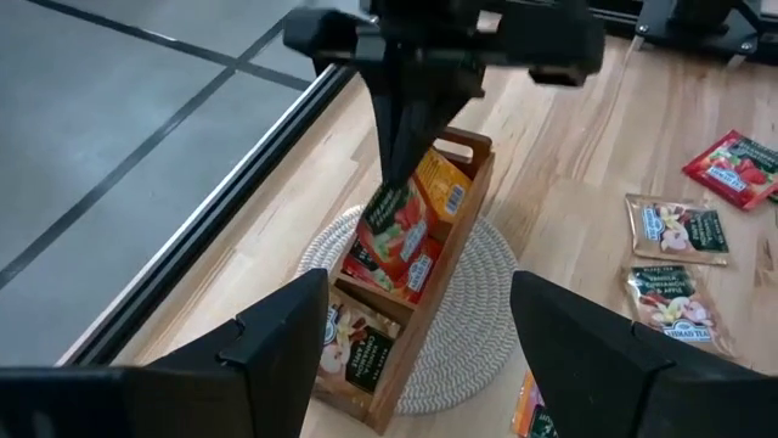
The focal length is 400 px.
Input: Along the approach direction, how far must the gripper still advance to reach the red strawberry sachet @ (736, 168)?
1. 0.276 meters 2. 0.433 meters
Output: 1
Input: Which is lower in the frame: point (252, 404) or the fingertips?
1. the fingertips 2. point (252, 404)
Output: 2
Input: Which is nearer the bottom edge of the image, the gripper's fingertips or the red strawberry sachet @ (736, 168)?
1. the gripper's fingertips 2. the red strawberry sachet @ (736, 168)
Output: 1
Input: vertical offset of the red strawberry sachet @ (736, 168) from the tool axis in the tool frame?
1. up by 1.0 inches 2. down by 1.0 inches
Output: 2
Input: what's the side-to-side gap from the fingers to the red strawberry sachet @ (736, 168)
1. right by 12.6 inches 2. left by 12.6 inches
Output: 1
